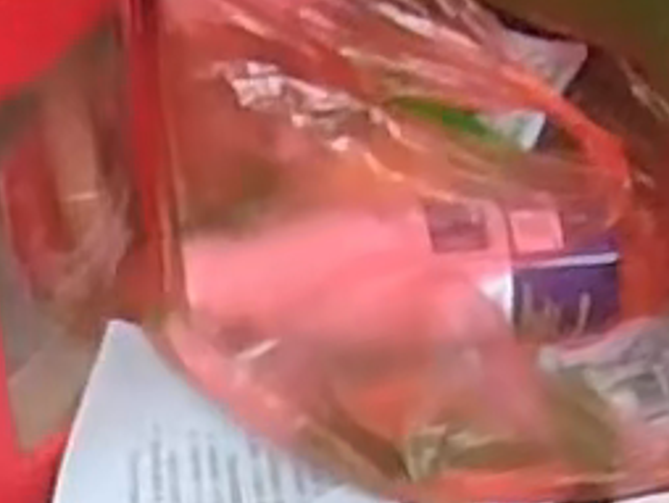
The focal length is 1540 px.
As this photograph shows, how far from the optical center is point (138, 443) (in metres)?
0.55

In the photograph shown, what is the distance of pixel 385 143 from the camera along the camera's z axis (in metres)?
0.57

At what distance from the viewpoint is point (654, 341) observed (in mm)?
582

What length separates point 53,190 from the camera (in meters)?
0.51

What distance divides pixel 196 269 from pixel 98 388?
0.06m

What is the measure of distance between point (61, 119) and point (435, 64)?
0.13m

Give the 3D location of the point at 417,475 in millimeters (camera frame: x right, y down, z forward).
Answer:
(27, 73, 497)

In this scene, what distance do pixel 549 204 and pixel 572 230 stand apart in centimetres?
1.3

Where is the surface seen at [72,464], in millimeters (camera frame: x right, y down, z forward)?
(-91, 75, 543)

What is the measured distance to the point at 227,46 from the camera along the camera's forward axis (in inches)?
22.85

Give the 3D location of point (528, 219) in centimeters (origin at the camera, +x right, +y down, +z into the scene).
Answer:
(7.2, -1.2, 57.5)

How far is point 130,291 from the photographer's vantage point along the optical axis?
1.776 feet

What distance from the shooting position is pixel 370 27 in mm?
558

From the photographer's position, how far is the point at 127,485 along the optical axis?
0.54 m

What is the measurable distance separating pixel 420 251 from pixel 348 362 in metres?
0.06

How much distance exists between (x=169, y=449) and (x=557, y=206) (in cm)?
16.9

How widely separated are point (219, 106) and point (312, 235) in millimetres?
66

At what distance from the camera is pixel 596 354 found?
1.923ft
